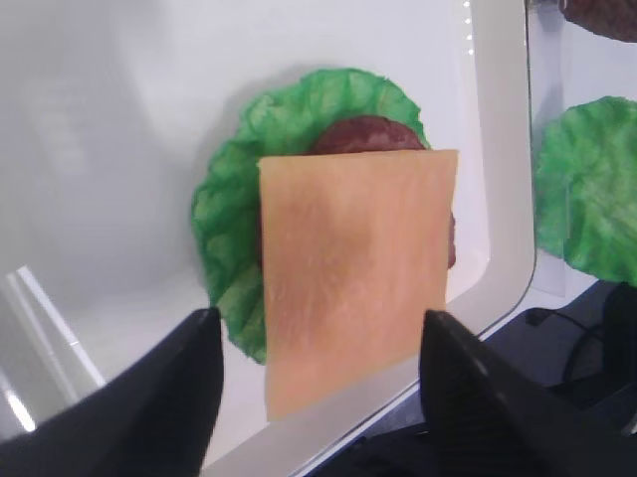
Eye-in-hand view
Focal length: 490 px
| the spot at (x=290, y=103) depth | 6.8 inches |
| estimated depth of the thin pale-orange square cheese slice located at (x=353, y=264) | 6.4 inches |
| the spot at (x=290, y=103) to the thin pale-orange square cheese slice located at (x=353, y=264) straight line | 2.4 inches |
